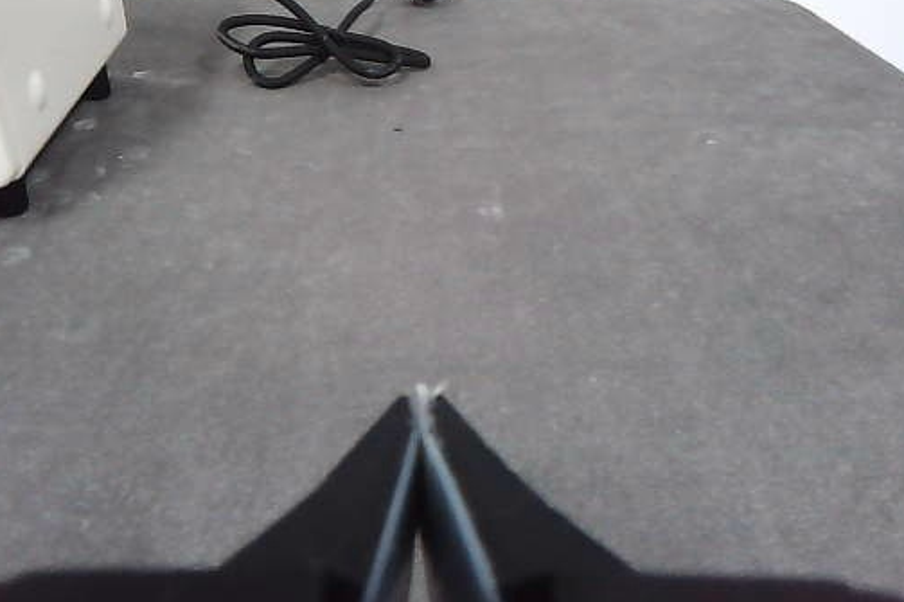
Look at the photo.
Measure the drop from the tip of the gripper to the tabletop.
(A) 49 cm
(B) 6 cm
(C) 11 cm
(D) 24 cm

C

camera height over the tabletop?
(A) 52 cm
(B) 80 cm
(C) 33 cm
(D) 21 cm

D

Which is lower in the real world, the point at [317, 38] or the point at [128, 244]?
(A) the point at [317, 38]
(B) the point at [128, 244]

B

